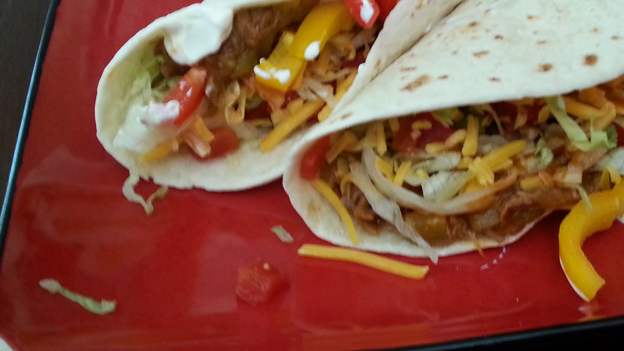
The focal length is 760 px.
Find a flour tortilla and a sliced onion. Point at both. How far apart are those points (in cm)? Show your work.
Flour tortilla: at (526, 38), depth: about 26.0 cm
Sliced onion: at (429, 205), depth: about 25.4 cm
Difference across the image: about 6.6 cm
Depth difference = 26.0 - 25.4 = 0.6 cm
Straight-line distance = sqrt(difference across the image^2 + depth difference^2) = sqrt(6.6^2 + 0.6^2) = 6.6 cm
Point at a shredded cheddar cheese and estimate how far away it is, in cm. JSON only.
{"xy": [364, 259], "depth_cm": 24.6}
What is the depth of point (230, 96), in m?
0.28
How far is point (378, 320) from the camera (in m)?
0.23
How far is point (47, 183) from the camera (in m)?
0.25
